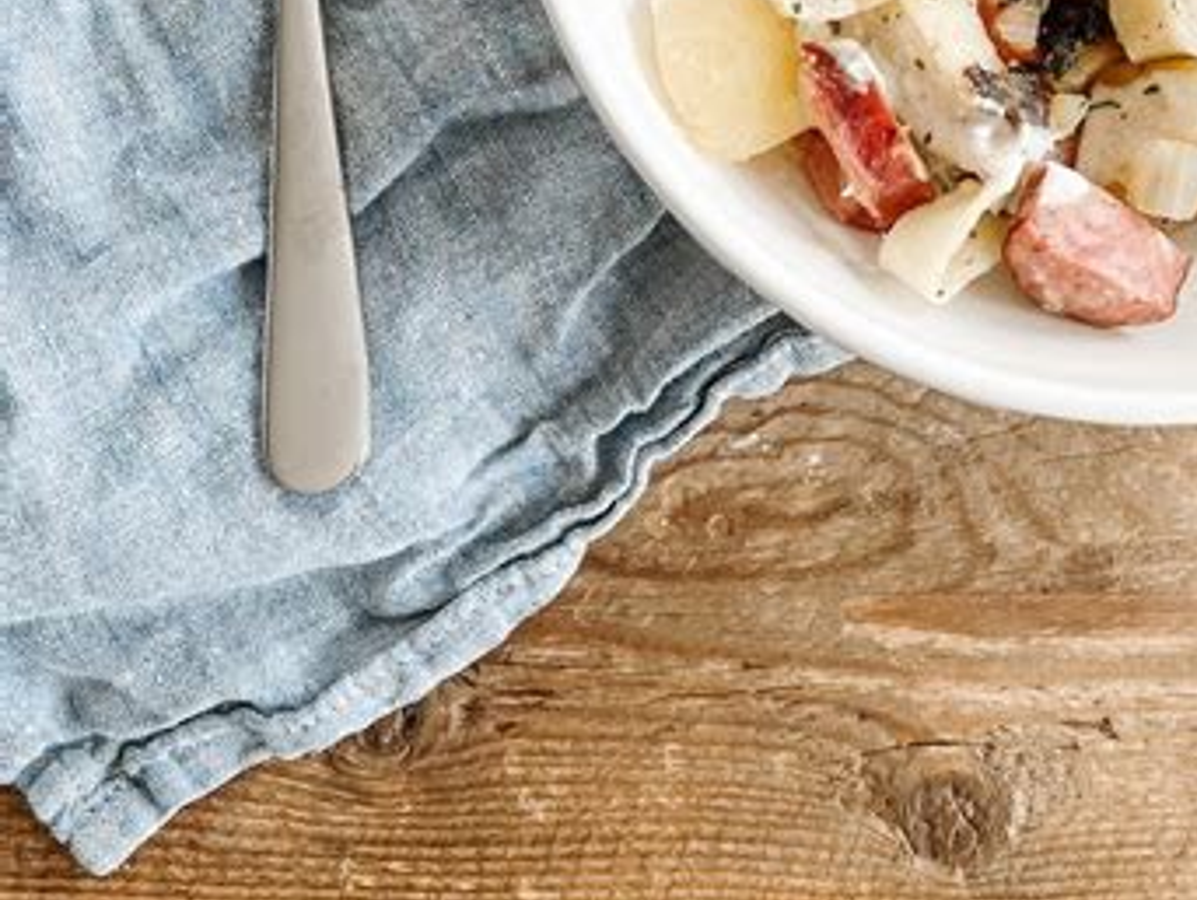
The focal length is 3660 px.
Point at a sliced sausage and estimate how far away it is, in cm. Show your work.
Pixel: (1090, 253)
Endpoints: (1020, 208), (1174, 306)
Apparent size = √((1174 − 1020)² + (306 − 208)²) = 183 px
True size ≈ 3.0 cm
Depth = focal length × true size ÷ apparent size = 3660 × 3.0 ÷ 183 = 60.0 cm
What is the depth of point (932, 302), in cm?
60.5
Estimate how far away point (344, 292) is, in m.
0.65
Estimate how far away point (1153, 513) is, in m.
0.69
